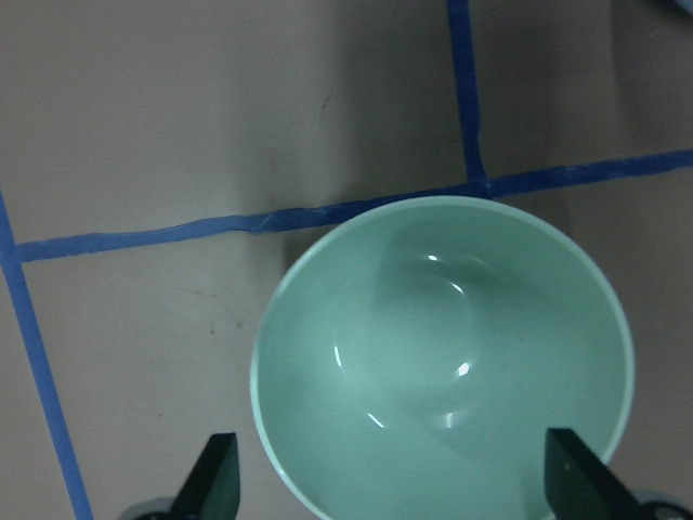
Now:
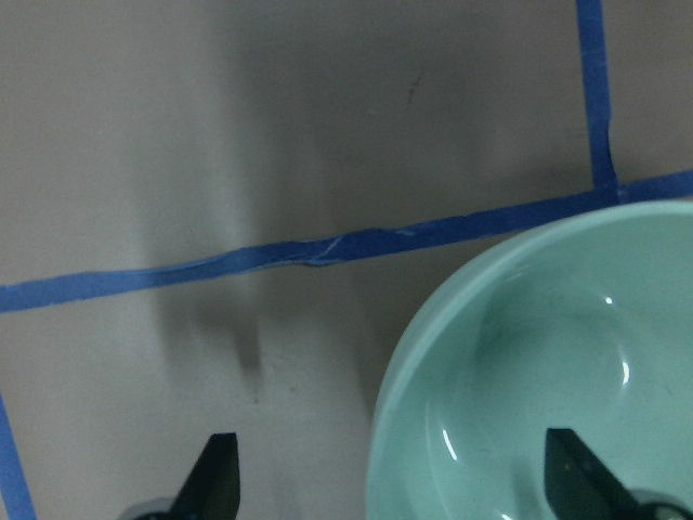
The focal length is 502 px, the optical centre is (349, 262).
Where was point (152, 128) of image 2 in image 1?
[137, 133]
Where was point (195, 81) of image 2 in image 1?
[167, 100]
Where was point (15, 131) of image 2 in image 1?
[45, 134]
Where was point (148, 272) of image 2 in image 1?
[136, 234]
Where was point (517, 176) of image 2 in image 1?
[405, 171]
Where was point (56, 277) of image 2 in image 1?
[72, 237]
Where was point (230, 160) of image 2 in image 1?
[192, 156]
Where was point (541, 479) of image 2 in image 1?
[420, 399]
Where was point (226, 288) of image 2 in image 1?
[190, 249]
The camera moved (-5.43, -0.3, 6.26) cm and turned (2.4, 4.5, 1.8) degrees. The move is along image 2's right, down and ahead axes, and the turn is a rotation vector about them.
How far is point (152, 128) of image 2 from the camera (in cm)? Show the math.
Match in image 1: (137, 133)
Lens distortion: small
Without the rotation = (137, 133) rotated by (-2.4, -4.5, -1.8) degrees = (87, 158)
Disparity in x = 87 − 152 = -65 px
Pixels from centre = 87 − 349 = -262 px
Depth = (focal length × move right − pixels from centre × move ahead) ÷ disparity = (502 × (-5.43) − (-262) × 6.26) ÷ (-65) = (-2725.86 − (-1640.12)) ÷ (-65) = -1085.74 ÷ (-65) = 16.7 cm
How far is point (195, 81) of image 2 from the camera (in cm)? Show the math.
Match in image 1: (167, 100)
Lens distortion: small
Without the rotation = (167, 100) rotated by (-2.4, -4.5, -1.8) degrees = (119, 125)
Disparity in x = 119 − 195 = -76 px
Pixels from centre = 119 − 349 = -230 px
Depth = (focal length × move right − pixels from centre × move ahead) ÷ disparity = (502 × (-5.43) − (-230) × 6.26) ÷ (-76) = (-2725.86 − (-1439.8)) ÷ (-76) = -1286.06 ÷ (-76) = 16.9 cm
